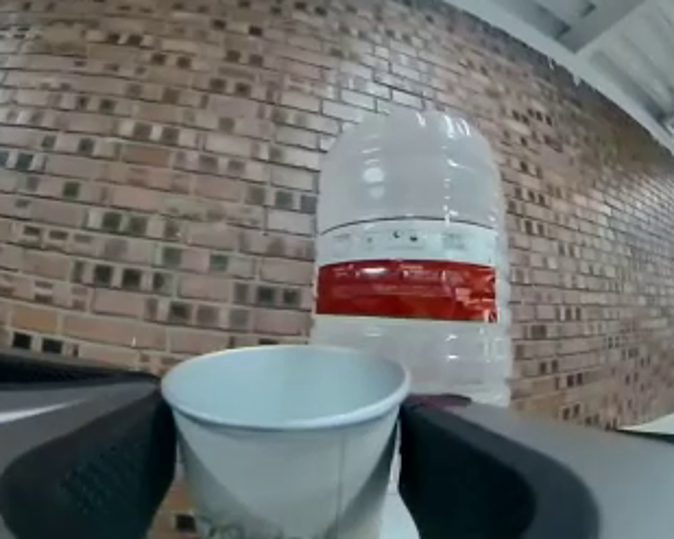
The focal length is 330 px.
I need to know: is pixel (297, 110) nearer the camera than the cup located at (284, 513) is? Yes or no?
no
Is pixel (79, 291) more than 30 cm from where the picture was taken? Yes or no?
yes
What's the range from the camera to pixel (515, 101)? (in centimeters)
120.3 cm
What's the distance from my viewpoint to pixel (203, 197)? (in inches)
27.5 in
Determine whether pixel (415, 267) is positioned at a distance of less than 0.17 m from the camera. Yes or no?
no
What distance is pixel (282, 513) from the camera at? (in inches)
2.8 in
